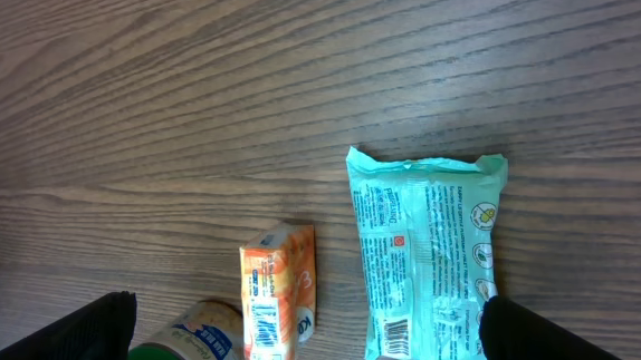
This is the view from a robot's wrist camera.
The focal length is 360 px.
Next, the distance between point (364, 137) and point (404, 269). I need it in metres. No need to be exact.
Around 0.08 metres.
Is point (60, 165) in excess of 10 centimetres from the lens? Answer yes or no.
Yes.
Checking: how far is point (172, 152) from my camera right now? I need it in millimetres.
Around 258 millimetres.
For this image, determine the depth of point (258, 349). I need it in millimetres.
Around 195 millimetres.
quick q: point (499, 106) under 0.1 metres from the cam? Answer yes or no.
No.
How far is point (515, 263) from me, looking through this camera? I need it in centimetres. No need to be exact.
Around 19 centimetres.
